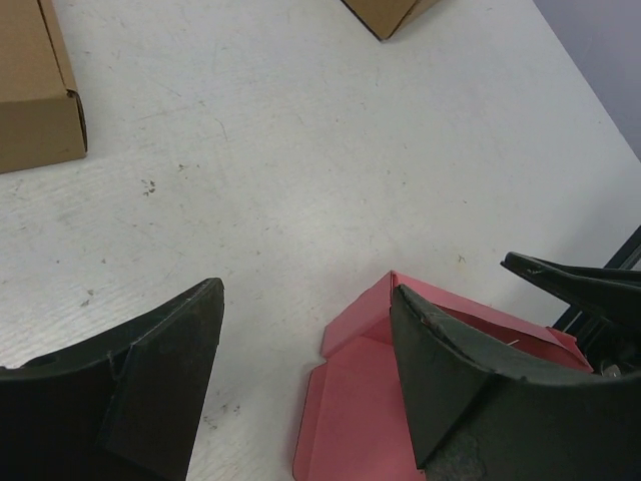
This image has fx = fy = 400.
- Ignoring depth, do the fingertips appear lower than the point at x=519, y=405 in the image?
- no
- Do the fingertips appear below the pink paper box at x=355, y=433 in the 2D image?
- no
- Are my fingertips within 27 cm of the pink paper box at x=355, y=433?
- yes
